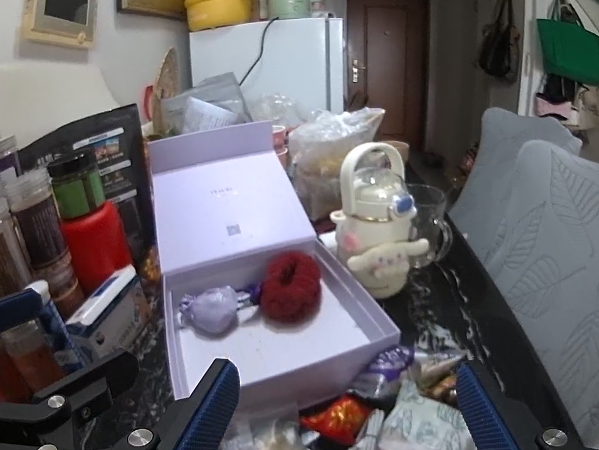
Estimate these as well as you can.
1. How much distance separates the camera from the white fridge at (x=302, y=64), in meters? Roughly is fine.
1.00
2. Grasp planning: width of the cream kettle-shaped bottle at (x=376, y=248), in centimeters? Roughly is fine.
10
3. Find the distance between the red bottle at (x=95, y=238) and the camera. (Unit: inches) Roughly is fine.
15
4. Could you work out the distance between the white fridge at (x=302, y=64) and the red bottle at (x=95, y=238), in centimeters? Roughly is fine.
89
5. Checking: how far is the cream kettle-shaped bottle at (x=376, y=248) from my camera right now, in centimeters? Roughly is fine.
41
